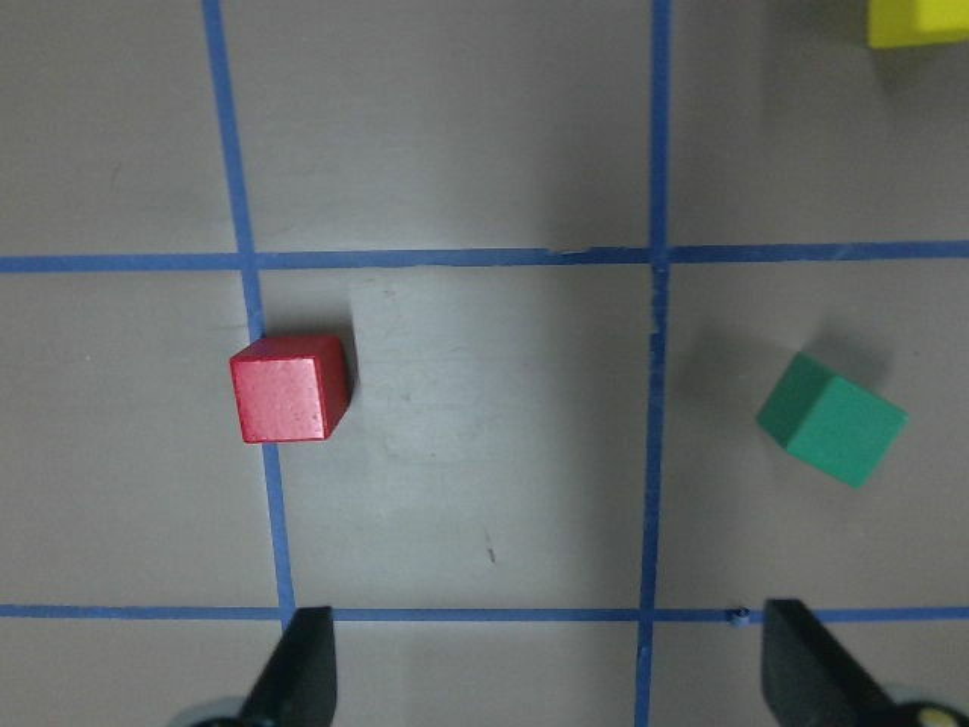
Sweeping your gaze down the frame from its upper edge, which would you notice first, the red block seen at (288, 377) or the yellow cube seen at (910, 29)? the yellow cube
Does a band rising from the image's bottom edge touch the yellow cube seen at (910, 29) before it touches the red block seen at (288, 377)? no
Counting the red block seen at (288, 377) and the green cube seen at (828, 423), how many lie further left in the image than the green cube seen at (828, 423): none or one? one
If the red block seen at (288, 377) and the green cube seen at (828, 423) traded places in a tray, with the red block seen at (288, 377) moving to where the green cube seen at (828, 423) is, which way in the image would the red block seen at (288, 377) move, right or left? right
